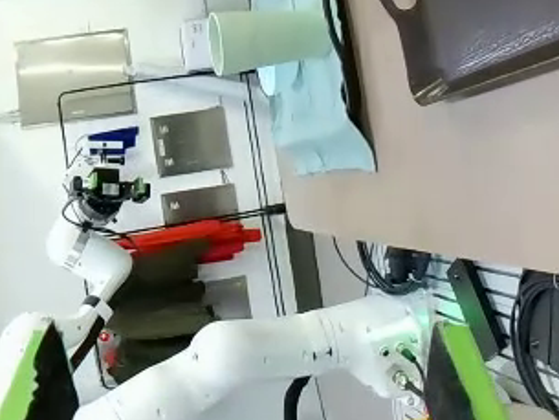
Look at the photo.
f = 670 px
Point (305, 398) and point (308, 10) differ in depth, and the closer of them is point (308, 10).
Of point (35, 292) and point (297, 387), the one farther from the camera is point (35, 292).
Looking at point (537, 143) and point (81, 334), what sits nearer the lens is point (537, 143).
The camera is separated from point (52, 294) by 4.26m.
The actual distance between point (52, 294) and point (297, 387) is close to 3.47m.
